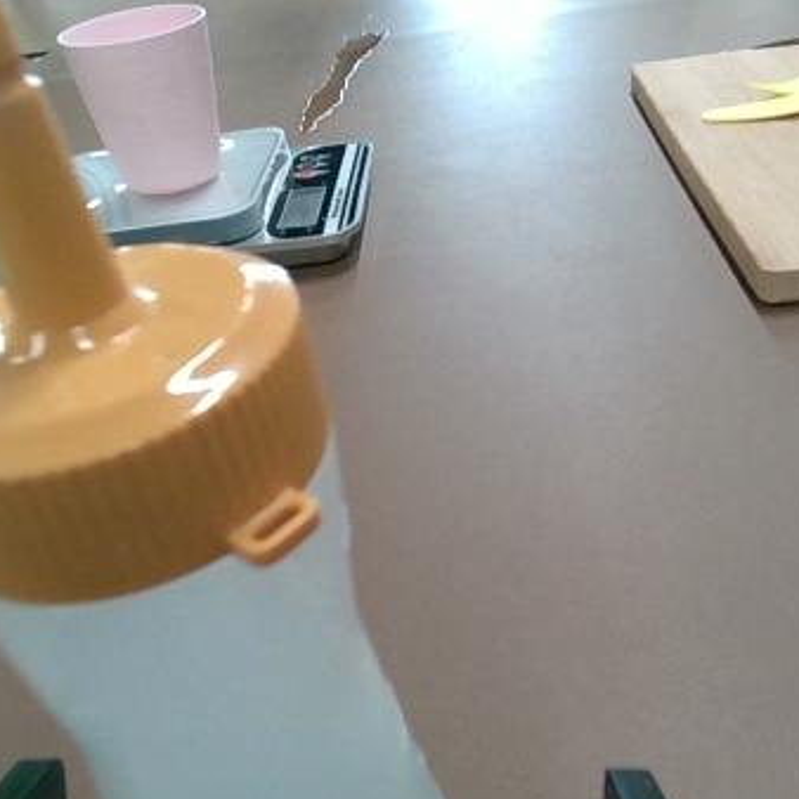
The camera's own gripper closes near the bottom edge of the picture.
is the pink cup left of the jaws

yes

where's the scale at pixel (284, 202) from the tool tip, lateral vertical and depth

5.3cm to the left, 16.0cm up, 37.7cm forward

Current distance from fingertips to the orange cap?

about 9.8cm

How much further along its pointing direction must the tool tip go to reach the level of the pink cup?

about 31.6cm

